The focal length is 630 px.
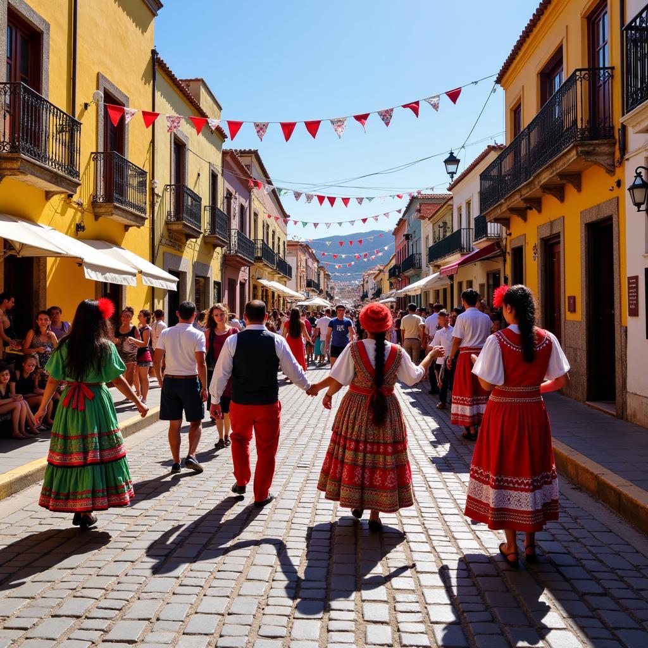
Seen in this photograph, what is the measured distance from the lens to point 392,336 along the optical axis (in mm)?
18812

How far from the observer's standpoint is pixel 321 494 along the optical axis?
575cm

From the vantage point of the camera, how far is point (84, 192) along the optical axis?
12336 mm

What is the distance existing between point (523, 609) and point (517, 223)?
1322 cm

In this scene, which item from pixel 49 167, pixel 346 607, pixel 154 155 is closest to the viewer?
pixel 346 607

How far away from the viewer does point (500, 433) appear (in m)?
4.13

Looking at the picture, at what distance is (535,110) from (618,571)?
482 inches

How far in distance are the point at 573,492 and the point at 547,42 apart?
10.5 meters

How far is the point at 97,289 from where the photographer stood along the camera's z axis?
43.3 feet

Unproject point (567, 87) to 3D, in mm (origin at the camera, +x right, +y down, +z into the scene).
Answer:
(4124, -4006, 10703)

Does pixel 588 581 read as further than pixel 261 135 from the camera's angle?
No

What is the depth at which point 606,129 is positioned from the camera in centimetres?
966

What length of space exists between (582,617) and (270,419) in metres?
2.84

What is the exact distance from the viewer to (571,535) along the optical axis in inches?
183

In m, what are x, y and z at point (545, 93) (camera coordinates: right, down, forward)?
(4.86, -5.04, 13.84)

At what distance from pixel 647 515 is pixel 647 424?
160 inches

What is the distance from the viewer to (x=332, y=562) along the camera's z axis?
4.10 metres

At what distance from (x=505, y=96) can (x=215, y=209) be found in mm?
10241

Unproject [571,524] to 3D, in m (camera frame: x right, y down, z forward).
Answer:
(1.93, 1.56, 4.93)

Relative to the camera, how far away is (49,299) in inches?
443

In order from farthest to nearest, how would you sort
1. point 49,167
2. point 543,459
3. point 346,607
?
1. point 49,167
2. point 543,459
3. point 346,607

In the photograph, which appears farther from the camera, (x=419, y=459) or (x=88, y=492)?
(x=419, y=459)

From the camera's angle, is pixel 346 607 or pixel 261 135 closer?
pixel 346 607
